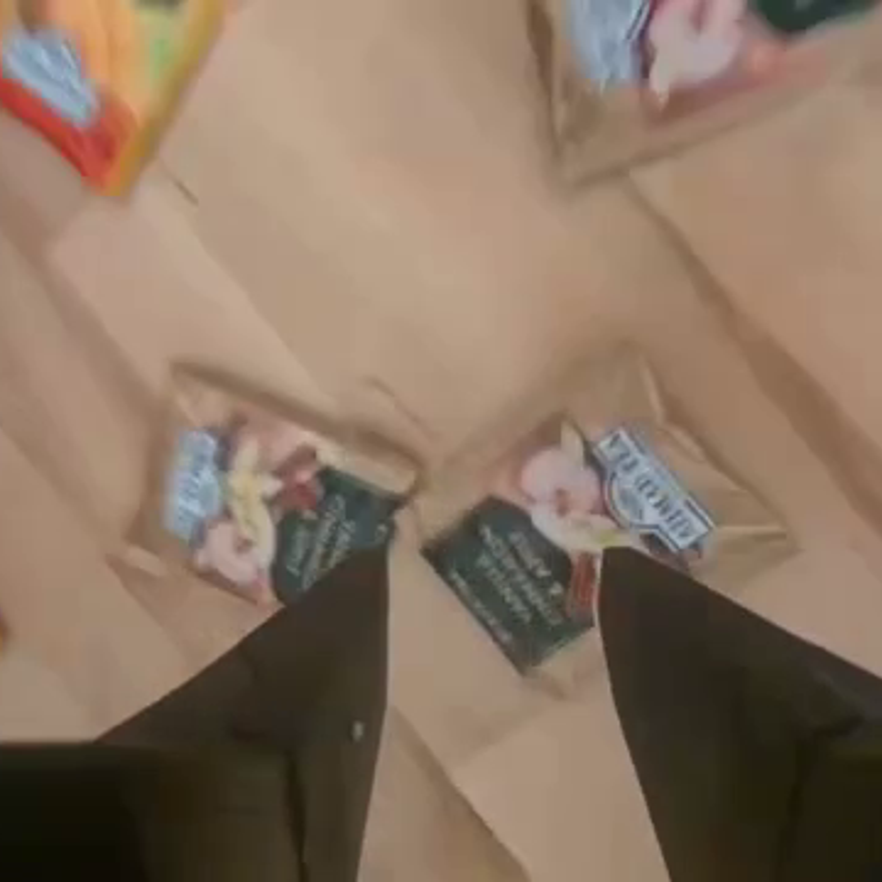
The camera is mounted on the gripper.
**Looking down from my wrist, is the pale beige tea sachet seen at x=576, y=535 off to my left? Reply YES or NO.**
NO

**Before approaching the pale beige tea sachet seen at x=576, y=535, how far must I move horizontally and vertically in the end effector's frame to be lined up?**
right: 2.7 cm, down: 3.5 cm

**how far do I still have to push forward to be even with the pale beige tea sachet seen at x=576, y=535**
8.3 cm

